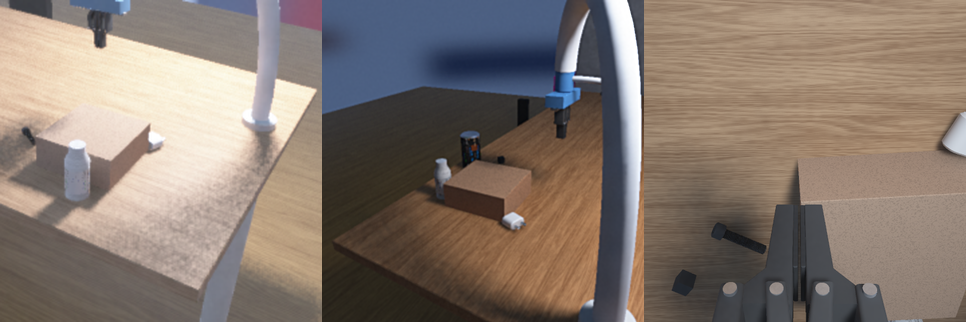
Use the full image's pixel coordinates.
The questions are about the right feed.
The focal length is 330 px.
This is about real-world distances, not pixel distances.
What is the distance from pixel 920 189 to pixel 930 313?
0.18m

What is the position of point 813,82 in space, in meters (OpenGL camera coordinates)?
(0.008, 0.073, -0.304)

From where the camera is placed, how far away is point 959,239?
1.055 ft

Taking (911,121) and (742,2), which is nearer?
(742,2)

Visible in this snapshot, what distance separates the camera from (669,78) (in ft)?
0.97

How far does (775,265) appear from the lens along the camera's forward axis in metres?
0.12

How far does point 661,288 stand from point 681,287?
0.05 m

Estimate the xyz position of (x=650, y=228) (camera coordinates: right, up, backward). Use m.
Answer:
(-0.186, -0.082, -0.389)

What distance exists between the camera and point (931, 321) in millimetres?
521

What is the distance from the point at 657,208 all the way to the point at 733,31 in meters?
0.22

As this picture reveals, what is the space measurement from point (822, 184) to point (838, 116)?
0.07 metres

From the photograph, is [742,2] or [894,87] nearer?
[742,2]

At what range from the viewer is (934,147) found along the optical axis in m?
0.35

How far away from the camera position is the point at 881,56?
29.6 centimetres

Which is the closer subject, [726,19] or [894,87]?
[726,19]

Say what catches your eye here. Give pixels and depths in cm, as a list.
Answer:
- block (684, 282): 41.8 cm
- box (904, 224): 30.7 cm
- bolt (736, 238): 38.8 cm

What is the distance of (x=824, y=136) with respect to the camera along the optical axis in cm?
33.6

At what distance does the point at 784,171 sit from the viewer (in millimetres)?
356
